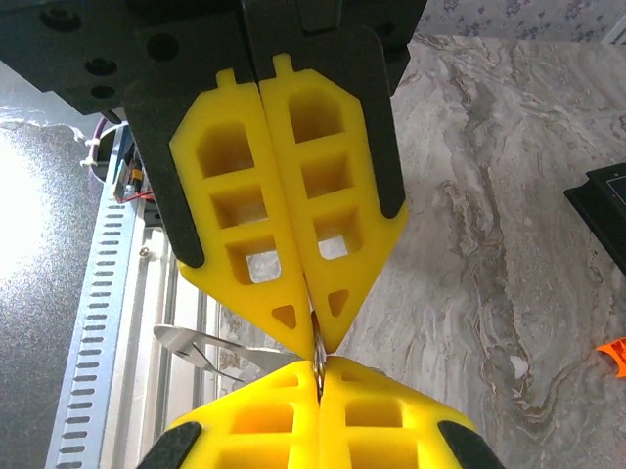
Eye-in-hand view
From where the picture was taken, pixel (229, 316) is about 366mm away.
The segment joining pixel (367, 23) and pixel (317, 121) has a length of 43mm.
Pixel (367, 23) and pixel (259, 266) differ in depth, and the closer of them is pixel (367, 23).
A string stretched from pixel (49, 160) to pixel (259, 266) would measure 269mm.
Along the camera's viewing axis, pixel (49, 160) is 425mm out.
